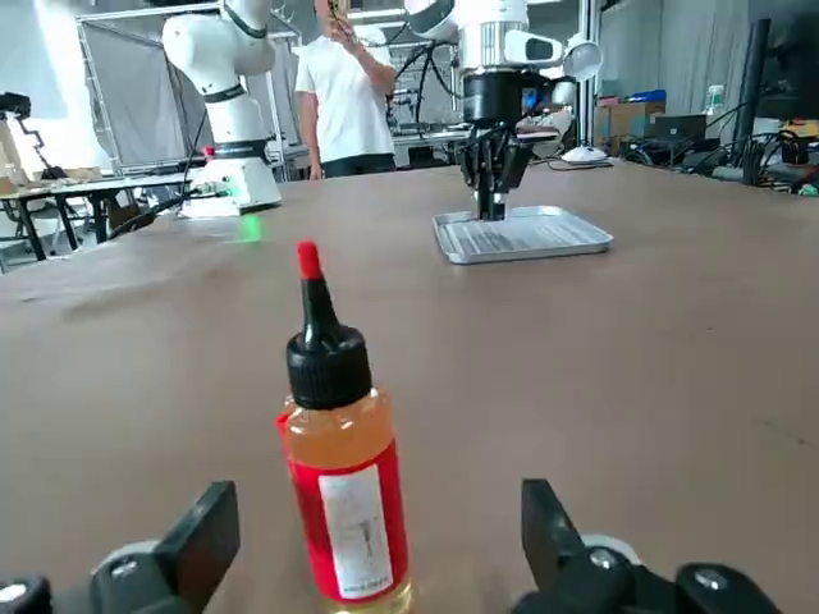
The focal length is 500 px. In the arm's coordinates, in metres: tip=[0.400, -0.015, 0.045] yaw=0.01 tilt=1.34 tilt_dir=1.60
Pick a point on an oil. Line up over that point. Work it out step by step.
Oil: pixel (342, 482)
Going straight down, the gripper lands at: (384, 482)
Error right in the picture: about -0.009 m
Error up in the picture: about -0.017 m
Picture right, in the arm's axes = (cos(yaw), sin(yaw)) = (cos(0.01), sin(0.01)) = (1.000, 0.010)
Picture up, in the arm's axes = (-sin(yaw), cos(yaw)) = (-0.010, 1.000)
Move = error right * picture right + error up * picture up = -0.009 * (1.000, 0.010) + (-0.017) * (-0.010, 1.000) = (-0.009, -0.017) m
Goal = tip + move = (0.400, -0.015) + (-0.009, -0.017) = (0.391, -0.032) m
Length of the move = sqrt((-0.009)^2 + (-0.017)^2) = 0.019 m
Already lined up (within 0.02 m)? 0.019 < 0.02, so yes
